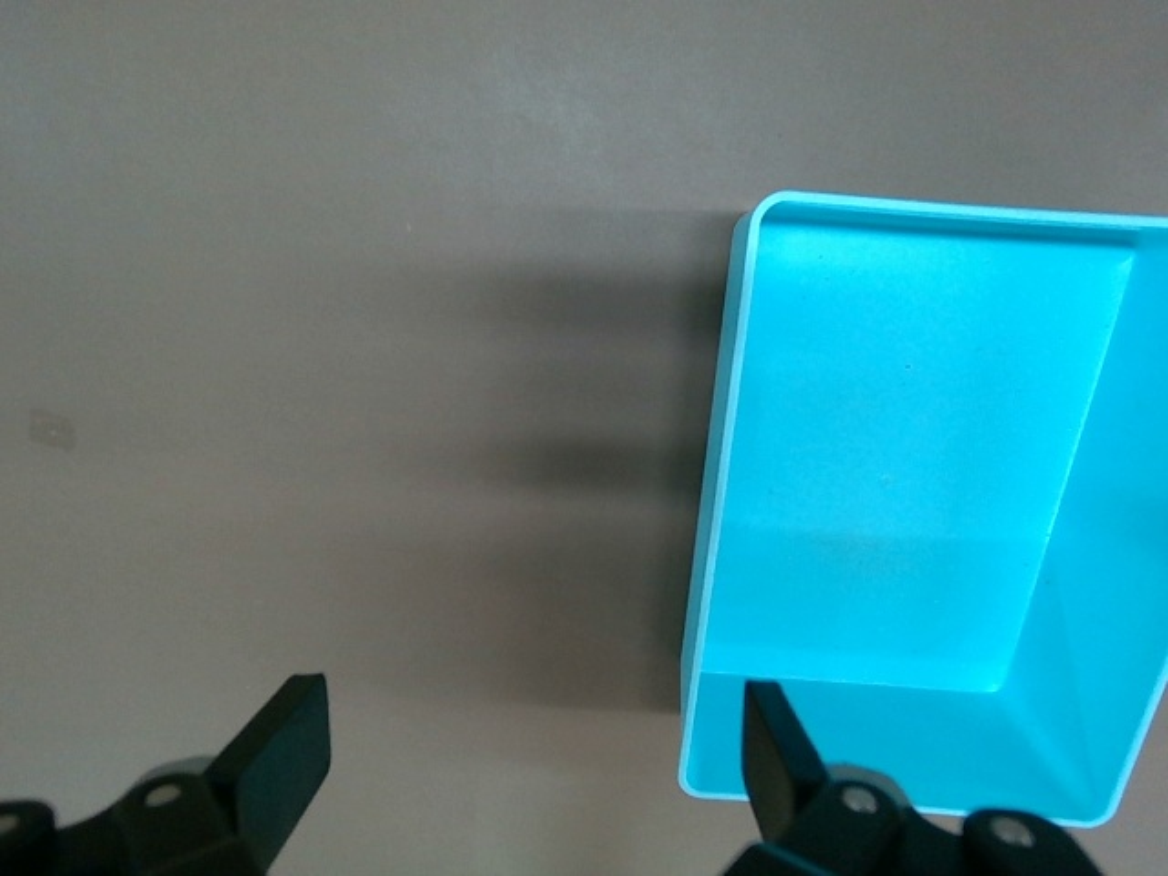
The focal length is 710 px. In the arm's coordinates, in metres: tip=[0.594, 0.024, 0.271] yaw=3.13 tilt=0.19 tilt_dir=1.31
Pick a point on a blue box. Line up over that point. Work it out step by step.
Blue box: at (915, 493)
Going straight down, the gripper lands at: (585, 407)
Error right in the picture ≈ 0.203 m
Error up in the picture ≈ -0.056 m
Picture right, in the arm's axes = (cos(yaw), sin(yaw)) = (cos(3.13), sin(3.13)) = (-1.000, 0.012)
Picture up, in the arm's axes = (-sin(yaw), cos(yaw)) = (-0.012, -1.000)
Move = error right · picture right + error up · picture up = 0.203 · (-1.000, 0.012) + (-0.056) · (-0.012, -1.000) = (-0.202, 0.058) m
Goal = tip + move = (0.594, 0.024) + (-0.202, 0.058) = (0.392, 0.082) m
Length of the move = √((-0.202)² + 0.058²) = 0.210 m
Lined up already (within 0.02 m)? 0.210 ≥ 0.02, so no
